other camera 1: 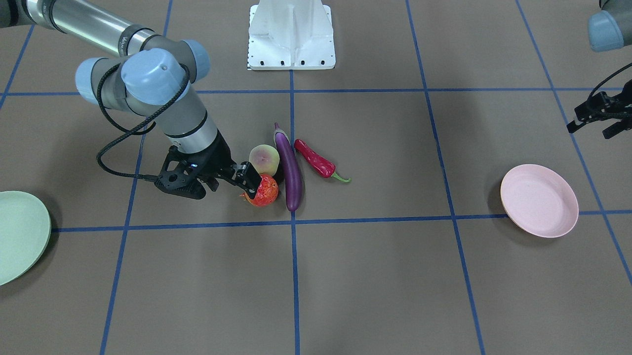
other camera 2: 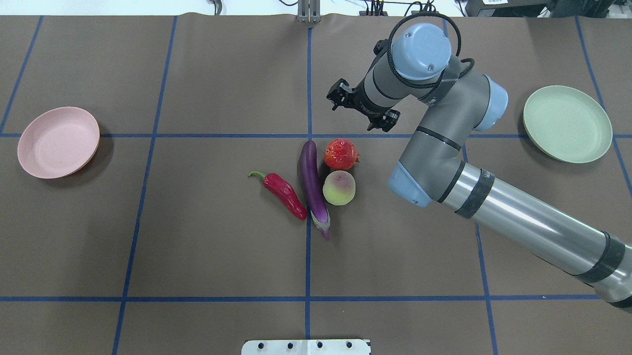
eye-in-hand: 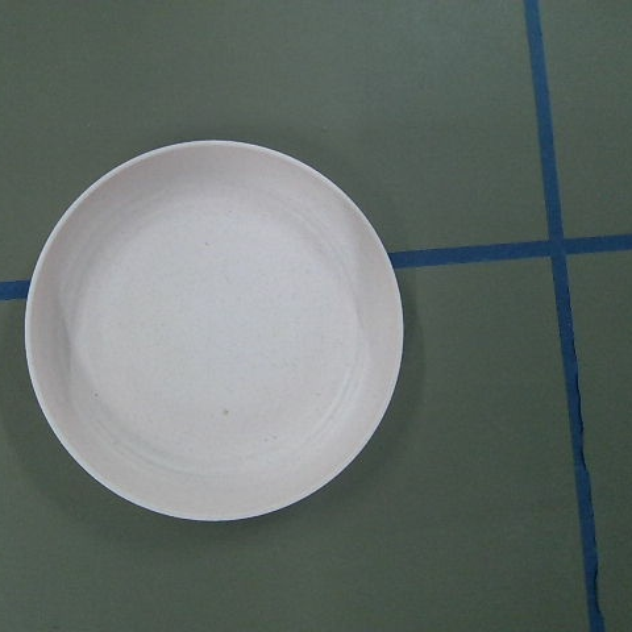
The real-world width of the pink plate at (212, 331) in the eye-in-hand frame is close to 203 millimeters.
